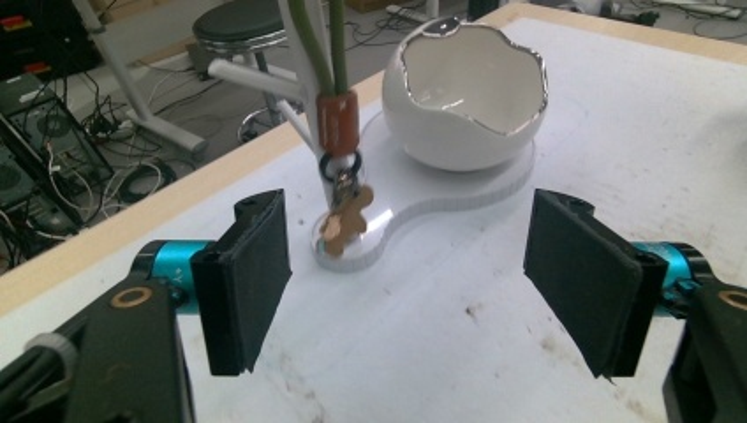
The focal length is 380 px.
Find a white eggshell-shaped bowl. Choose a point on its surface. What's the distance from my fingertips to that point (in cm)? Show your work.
Where the fingertips would meet: at (406, 236), depth: about 11.4 cm
White eggshell-shaped bowl: at (465, 80), depth: about 35.3 cm
Ahead = object depth - fingertip depth = 35.3 - 11.4 = 23.9 cm
Right of the fingertips: about 7.6 cm
Down from the fingertips: about -12.9 cm
Distance = sqrt(ahead^2 + right^2 + down^2) = sqrt(23.9^2 + 7.6^2 + (-12.9)^2) = 28.2 cm
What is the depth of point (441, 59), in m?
0.338
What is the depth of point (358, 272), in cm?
28.7
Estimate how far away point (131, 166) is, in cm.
141.5
